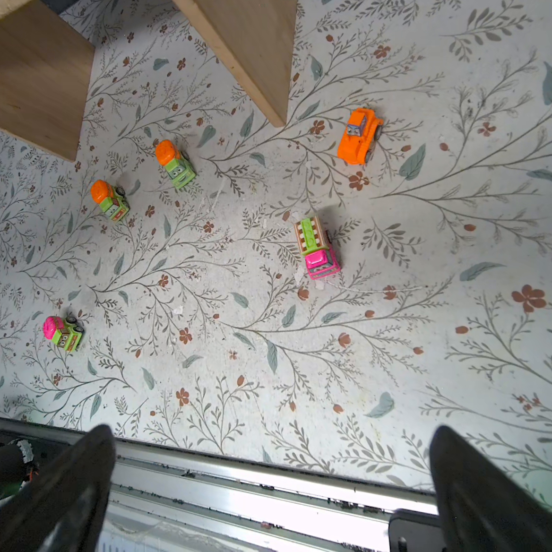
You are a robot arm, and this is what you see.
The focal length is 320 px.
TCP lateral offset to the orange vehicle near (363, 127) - right 8.5 cm
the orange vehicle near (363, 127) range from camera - 28.6 cm
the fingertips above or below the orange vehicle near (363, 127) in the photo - below
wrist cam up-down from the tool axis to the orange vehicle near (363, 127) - up 5.9 cm
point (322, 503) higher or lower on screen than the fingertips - lower
